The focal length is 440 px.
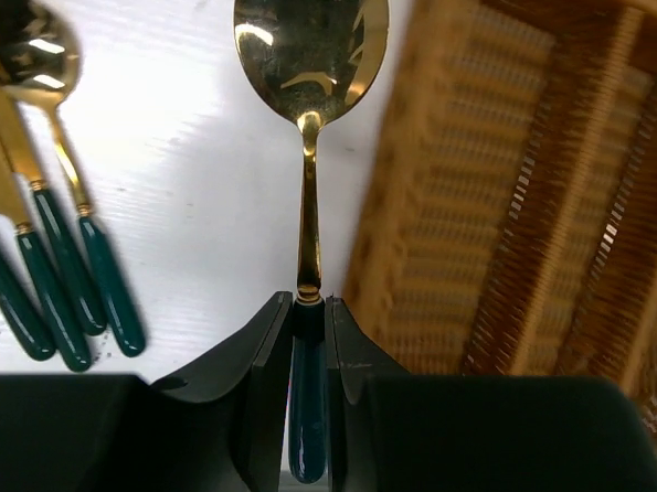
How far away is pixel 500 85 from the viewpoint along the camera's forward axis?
0.267 meters

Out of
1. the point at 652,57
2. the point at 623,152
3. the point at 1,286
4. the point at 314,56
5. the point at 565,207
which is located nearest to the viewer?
the point at 314,56

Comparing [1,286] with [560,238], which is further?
[560,238]

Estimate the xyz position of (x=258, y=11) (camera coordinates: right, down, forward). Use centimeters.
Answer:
(-1.9, -6.5, 12.0)

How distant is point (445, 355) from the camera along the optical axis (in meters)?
0.299

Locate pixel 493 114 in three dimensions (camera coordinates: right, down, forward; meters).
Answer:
(0.102, -0.081, 0.269)

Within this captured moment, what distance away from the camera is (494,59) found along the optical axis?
0.262 meters

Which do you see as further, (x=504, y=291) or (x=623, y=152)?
(x=623, y=152)

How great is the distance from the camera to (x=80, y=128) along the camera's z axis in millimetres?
217

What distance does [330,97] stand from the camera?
12.5 centimetres

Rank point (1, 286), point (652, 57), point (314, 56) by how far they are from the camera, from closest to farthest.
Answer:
point (314, 56) → point (1, 286) → point (652, 57)

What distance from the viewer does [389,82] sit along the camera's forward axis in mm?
255

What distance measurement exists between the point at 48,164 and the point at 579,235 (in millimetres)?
335

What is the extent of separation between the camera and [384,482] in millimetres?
29

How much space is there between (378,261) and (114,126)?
15.2cm

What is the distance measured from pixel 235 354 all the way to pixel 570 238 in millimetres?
289

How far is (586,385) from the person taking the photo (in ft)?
0.113

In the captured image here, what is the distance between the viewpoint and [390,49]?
0.822 feet

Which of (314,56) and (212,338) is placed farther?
(212,338)

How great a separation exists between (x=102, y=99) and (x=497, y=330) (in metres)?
0.262

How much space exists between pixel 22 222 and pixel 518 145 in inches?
11.34

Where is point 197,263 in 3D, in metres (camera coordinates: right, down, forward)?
(-0.075, 0.010, 0.247)

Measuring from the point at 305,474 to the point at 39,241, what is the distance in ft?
0.611
